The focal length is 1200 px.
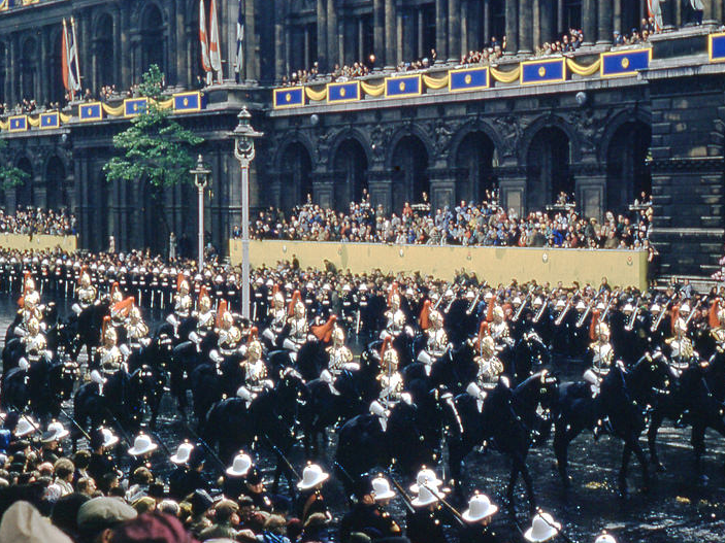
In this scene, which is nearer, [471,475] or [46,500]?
[46,500]

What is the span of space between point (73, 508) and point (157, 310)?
32.8 meters

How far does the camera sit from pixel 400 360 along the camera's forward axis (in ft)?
71.2

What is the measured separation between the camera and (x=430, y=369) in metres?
19.1

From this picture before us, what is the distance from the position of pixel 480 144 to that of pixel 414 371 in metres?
24.6

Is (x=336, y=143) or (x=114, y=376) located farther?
(x=336, y=143)

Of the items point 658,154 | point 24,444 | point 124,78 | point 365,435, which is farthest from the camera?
point 124,78

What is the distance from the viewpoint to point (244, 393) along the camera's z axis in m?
17.2

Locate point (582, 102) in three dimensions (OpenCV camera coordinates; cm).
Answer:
(684, -527, 3703)

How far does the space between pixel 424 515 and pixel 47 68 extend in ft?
191

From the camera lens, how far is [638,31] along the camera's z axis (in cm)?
3704

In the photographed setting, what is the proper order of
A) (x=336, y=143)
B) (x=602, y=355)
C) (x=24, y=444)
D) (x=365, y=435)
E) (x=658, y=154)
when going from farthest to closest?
(x=336, y=143)
(x=658, y=154)
(x=602, y=355)
(x=365, y=435)
(x=24, y=444)

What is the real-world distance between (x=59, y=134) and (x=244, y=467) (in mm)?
53716

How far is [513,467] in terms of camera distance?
1591 centimetres

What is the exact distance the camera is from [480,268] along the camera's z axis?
35.5m

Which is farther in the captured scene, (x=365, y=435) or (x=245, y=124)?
(x=245, y=124)

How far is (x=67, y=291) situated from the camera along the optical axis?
45445 millimetres

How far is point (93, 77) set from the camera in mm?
59445

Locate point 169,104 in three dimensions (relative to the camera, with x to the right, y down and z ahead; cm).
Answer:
(-824, -715, 5129)

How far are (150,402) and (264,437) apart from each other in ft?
13.5

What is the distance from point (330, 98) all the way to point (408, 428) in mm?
31926

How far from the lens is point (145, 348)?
22.1m

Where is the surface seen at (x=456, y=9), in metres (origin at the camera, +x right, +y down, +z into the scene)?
(3.33, -9.29, 42.19)
